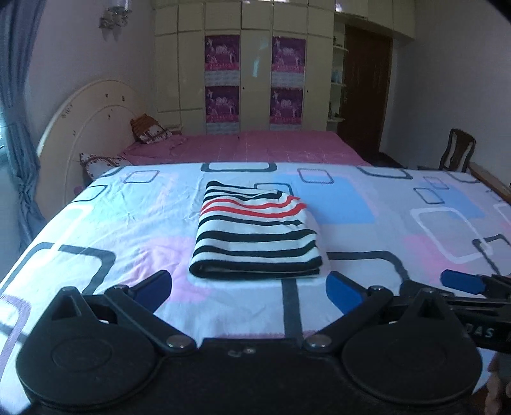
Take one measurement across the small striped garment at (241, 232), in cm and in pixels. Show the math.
Actual size ≈ 20.6 cm
Edges: (197, 228), (317, 241)
Size in the image = √((317 - 197)² + (241 - 228)²) = 121 px
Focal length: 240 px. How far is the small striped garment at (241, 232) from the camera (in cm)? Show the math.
Distance = focal length · actual size / size in the image = 240 · 20.6 / 121 = 40.9 cm
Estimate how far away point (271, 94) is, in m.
2.452
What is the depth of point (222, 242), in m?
0.385
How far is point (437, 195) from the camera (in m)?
0.655
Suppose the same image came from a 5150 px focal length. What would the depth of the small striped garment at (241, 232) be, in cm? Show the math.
Distance = focal length · actual size / size in the image = 5150 · 20.6 / 121 = 876.8 cm
